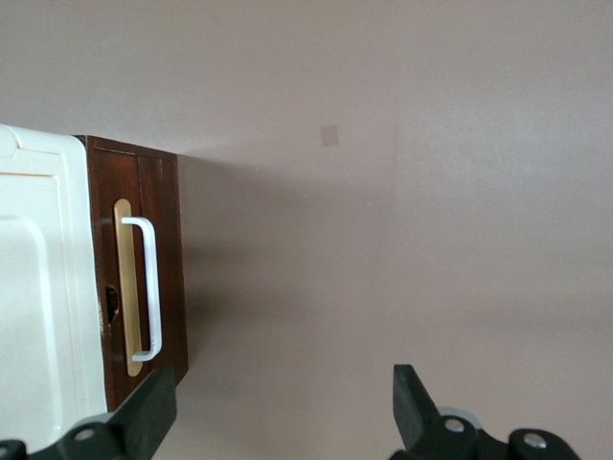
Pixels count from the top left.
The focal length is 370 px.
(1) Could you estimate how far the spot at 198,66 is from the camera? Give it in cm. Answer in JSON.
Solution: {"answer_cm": 53.7}
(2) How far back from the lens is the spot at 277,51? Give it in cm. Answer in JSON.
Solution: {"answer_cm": 52.7}
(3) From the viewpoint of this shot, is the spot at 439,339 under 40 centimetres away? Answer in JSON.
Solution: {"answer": false}
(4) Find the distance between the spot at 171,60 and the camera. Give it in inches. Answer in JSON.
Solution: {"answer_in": 21.2}
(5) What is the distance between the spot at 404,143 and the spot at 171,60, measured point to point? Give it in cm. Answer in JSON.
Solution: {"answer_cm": 35.8}
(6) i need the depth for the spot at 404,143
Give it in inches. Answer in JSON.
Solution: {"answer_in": 20.9}
